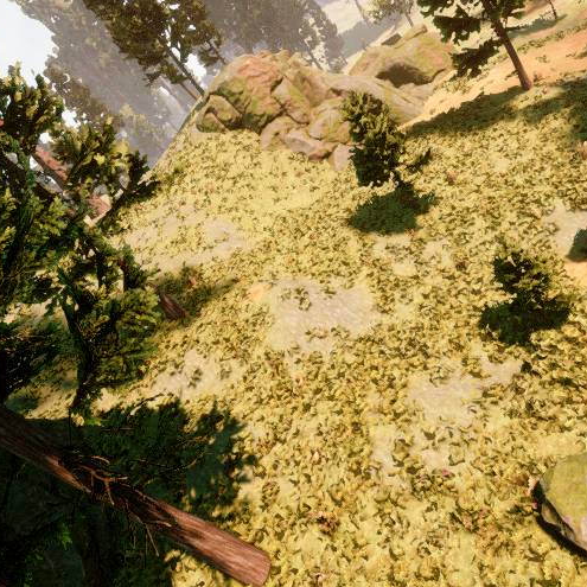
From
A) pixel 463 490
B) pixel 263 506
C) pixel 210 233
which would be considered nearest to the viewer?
pixel 463 490

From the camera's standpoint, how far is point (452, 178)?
18.7m

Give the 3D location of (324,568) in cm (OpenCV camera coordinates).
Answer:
(72, 623, 873)

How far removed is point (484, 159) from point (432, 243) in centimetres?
610

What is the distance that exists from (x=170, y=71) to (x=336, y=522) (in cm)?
4493

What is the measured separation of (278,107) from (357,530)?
92.1ft

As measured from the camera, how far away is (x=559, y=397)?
9.40m

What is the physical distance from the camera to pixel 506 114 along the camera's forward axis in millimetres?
20774

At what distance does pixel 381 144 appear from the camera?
16.9 m

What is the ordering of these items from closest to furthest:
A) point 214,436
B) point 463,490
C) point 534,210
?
1. point 463,490
2. point 214,436
3. point 534,210

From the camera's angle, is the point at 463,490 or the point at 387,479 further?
the point at 387,479

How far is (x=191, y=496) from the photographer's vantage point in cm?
1186

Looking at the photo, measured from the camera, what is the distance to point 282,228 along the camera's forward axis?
25.5 m

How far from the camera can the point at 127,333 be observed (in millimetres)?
20605

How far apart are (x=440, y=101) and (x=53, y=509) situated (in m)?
33.7

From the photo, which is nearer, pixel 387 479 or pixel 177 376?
pixel 387 479

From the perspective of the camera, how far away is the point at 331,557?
8.86 metres

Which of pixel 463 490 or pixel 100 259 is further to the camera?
pixel 463 490

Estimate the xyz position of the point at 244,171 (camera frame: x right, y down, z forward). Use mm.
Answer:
(-3604, -9222, 28532)

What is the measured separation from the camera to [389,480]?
31.7 feet

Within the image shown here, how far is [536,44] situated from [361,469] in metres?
33.8

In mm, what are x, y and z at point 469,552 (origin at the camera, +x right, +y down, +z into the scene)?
(3626, 5312, 7788)

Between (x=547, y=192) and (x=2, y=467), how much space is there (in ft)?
69.1
